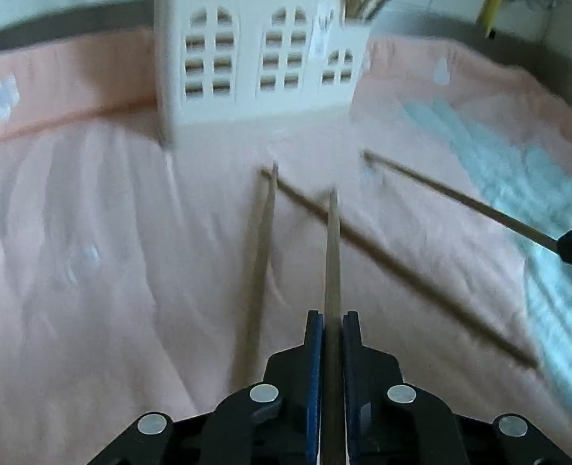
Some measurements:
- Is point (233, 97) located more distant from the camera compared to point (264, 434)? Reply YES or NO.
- YES.
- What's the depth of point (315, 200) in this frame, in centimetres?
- Approx. 26.0 cm.
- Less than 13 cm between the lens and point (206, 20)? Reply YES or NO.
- NO.
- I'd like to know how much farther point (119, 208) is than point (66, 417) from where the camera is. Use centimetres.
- Approx. 10.1 cm.
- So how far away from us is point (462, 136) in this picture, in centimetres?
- Approx. 37.5 cm.
